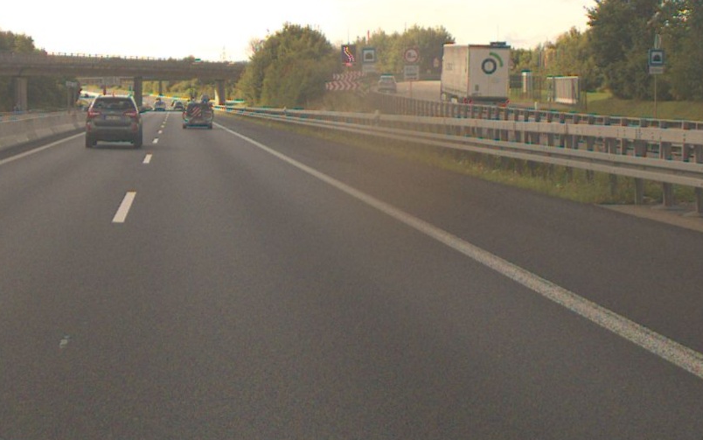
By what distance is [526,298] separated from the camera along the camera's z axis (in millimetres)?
11631

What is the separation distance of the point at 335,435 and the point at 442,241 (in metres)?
9.56

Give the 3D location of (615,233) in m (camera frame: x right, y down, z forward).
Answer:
(3.14, 0.15, 17.20)

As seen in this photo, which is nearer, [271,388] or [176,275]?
[271,388]

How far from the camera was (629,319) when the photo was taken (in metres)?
10.4

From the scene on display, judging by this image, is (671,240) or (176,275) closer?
(176,275)

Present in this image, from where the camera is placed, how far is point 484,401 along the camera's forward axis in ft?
25.1

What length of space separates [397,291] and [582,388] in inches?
156

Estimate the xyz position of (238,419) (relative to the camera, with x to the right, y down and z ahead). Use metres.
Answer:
(-0.56, 0.92, 6.96)

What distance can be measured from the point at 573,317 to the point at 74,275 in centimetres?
443

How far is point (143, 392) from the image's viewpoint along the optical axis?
7670 mm

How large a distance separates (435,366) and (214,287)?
370 cm

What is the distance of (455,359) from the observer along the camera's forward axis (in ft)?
28.8

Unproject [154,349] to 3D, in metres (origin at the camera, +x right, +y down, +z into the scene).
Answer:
(-1.23, 0.77, 8.83)

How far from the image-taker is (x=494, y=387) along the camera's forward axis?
25.8ft

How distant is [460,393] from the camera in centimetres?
775

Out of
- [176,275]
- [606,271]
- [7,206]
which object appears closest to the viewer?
[176,275]

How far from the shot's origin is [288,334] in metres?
9.48

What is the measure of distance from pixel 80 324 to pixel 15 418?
2772mm

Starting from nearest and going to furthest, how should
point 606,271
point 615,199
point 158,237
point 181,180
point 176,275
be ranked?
1. point 176,275
2. point 606,271
3. point 158,237
4. point 615,199
5. point 181,180

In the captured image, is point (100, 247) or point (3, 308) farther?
point (100, 247)

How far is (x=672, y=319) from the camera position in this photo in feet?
34.7

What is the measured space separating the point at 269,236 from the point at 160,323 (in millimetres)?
6470
